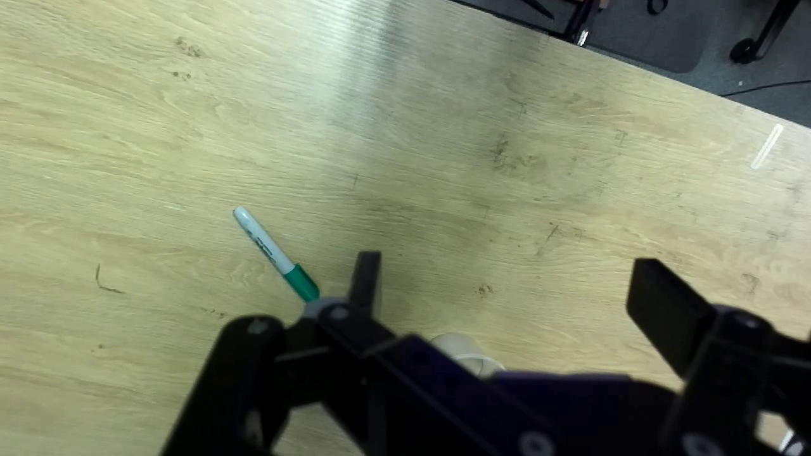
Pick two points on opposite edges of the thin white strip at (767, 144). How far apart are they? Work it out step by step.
Actual size ≈ 5.9 cm
Endpoints: (754, 168), (780, 124)
Size in the image = √((780 − 754)² + (168 − 124)²) = 51 px
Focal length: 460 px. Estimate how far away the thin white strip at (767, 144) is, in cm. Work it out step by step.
Distance = focal length × actual size / size in the image = 460 × 5.9 / 51 = 53.2 cm
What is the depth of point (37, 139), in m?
0.459
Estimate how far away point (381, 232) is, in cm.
53.1
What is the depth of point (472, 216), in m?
0.540
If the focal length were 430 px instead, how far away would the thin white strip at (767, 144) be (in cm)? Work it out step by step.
Distance = focal length × actual size / size in the image = 430 × 5.9 / 51 = 49.7 cm
